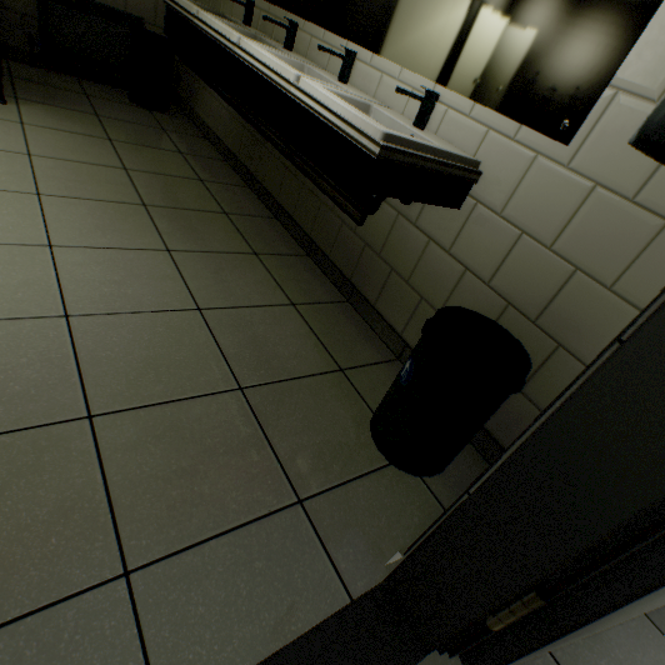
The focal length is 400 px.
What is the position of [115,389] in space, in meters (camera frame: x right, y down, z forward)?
(-0.73, 0.19, 1.37)

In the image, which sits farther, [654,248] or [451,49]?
[451,49]

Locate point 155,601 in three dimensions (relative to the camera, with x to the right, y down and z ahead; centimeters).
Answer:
(-42, 64, 95)

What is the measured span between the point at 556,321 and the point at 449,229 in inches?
24.5

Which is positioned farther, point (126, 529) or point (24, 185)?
point (24, 185)

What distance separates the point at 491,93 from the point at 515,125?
0.18 m

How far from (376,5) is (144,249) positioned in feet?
5.55

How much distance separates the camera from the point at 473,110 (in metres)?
1.66

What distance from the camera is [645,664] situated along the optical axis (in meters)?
1.24

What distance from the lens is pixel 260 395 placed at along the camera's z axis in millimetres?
1573

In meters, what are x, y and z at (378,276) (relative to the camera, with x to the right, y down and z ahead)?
(0.25, -0.30, 2.19)

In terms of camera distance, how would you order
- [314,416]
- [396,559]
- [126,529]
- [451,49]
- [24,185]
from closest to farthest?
1. [126,529]
2. [396,559]
3. [314,416]
4. [451,49]
5. [24,185]

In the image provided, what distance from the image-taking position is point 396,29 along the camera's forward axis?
194 centimetres

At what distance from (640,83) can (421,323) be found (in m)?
1.16

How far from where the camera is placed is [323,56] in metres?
2.40

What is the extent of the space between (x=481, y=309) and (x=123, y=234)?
71.4 inches

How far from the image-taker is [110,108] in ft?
11.6

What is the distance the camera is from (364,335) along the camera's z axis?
2.16m

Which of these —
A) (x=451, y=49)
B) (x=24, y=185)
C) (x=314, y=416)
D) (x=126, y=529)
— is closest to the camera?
(x=126, y=529)

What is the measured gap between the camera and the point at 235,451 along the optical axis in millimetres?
1341

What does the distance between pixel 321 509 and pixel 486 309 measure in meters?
1.04

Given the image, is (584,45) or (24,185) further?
(24,185)

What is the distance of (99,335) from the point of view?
1.53 metres
